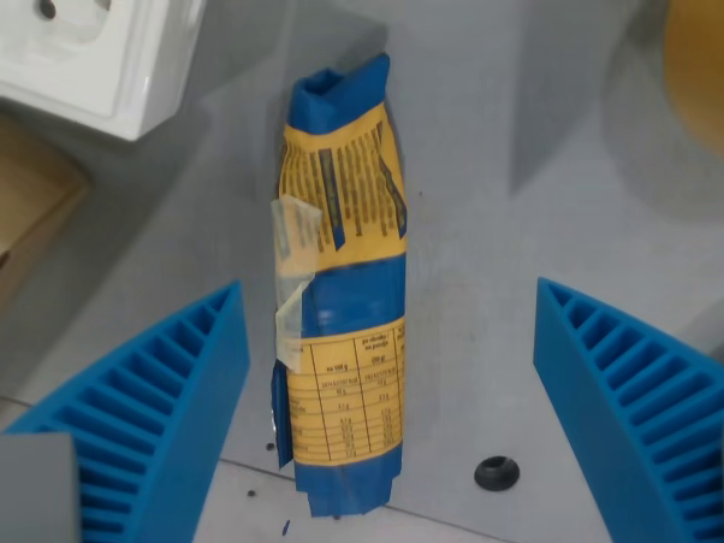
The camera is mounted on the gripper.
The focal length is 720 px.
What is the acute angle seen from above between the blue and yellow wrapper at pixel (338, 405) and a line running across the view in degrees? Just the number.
89
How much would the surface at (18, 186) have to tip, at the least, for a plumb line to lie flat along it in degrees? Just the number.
2
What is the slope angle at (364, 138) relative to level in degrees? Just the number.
45
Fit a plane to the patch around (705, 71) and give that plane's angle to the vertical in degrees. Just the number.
0
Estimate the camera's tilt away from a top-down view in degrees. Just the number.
24
